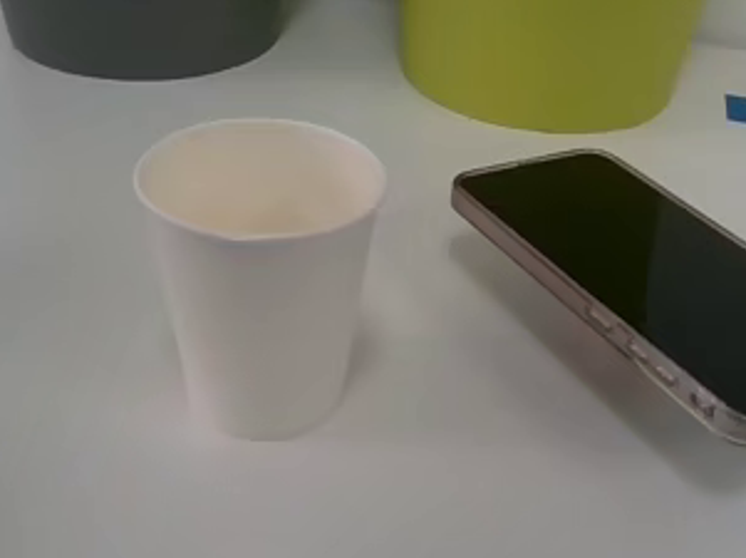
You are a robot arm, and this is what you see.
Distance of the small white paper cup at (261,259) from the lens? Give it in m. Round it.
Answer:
0.26
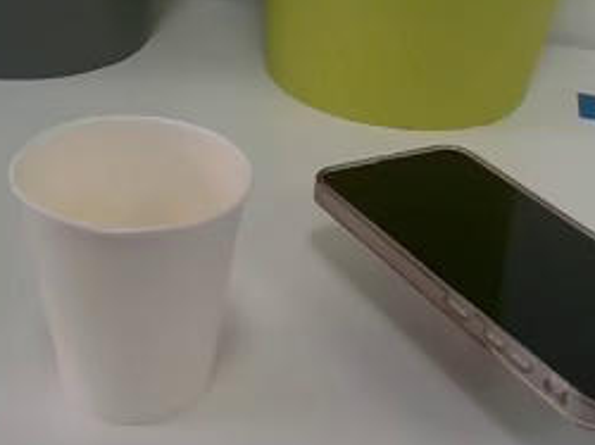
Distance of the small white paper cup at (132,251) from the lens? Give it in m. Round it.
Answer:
0.26
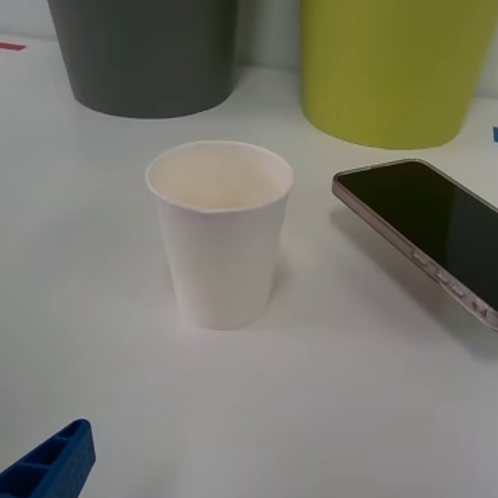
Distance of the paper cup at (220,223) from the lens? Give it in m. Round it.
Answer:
0.26
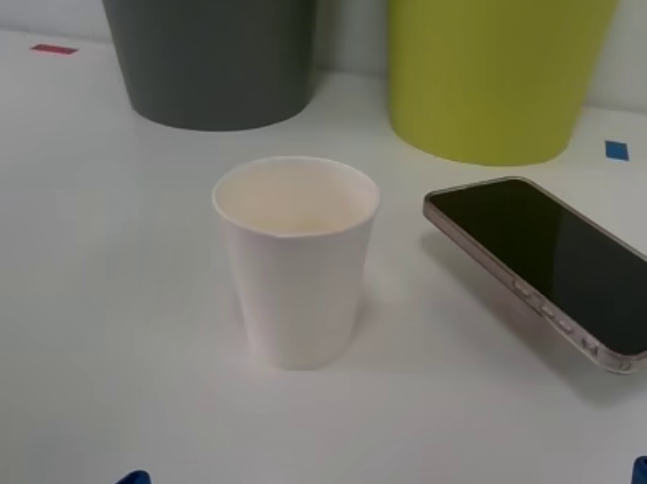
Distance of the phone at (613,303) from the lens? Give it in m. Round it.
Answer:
0.31
